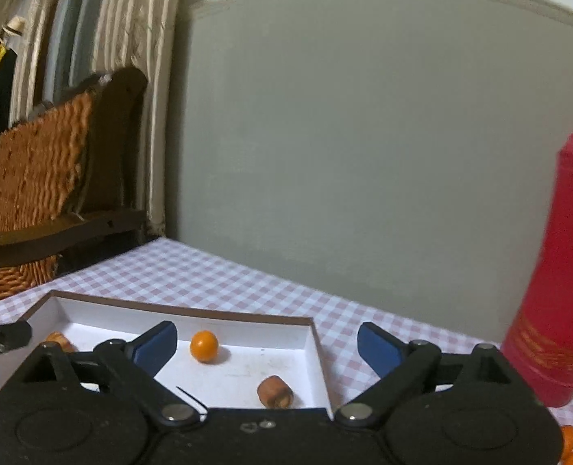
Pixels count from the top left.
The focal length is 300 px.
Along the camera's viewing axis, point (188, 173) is 25 in out.
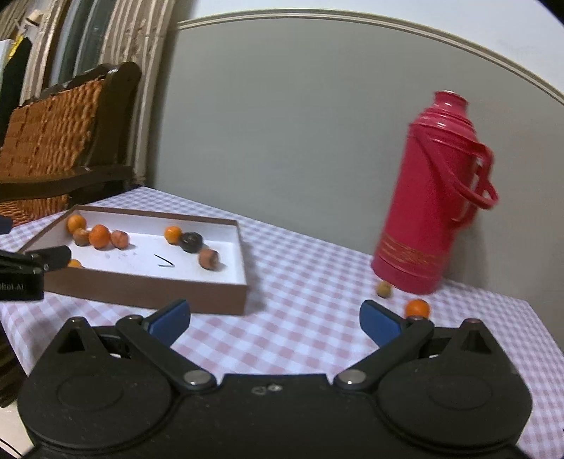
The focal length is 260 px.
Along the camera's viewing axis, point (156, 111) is 28 in out.
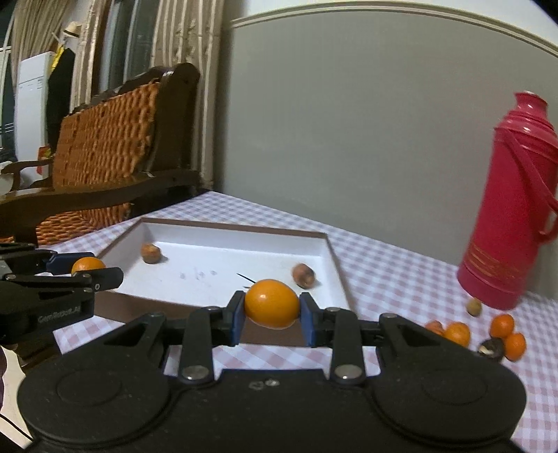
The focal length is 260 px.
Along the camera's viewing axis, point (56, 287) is 5 in out.
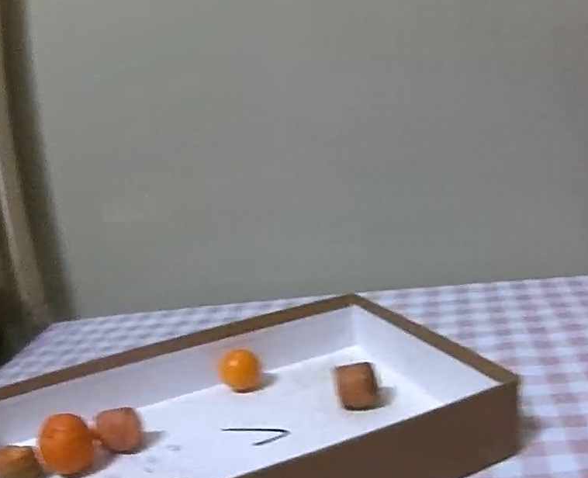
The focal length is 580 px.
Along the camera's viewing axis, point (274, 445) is 13 in out.
